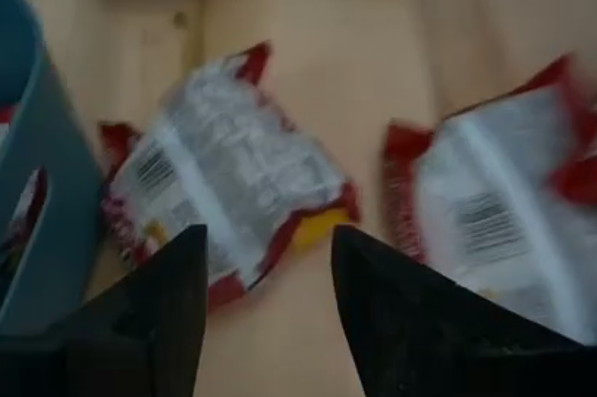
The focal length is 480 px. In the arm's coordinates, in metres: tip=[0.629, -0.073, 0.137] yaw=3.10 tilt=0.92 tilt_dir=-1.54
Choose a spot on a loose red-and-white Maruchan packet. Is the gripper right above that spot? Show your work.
Loose red-and-white Maruchan packet: at (219, 179)
Going straight down, the gripper lands at: (287, 359)
Error right in the picture ≈ -0.024 m
Error up in the picture ≈ 0.064 m
Picture right, in the arm's axes = (cos(yaw), sin(yaw)) = (cos(3.10), sin(3.10)) = (-0.999, 0.042)
Picture up, in the arm's axes = (-sin(yaw), cos(yaw)) = (-0.042, -0.999)
Move = error right * picture right + error up * picture up = -0.024 * (-0.999, 0.042) + 0.064 * (-0.042, -0.999) = (0.021, -0.065) m
New position = tip + move = (0.629, -0.073) + (0.021, -0.065) = (0.650, -0.138) m
Distance to move = sqrt(0.021^2 + (-0.065)^2) = 0.068 m
Lined up (within 0.02 m)? 0.068 >= 0.02, so no
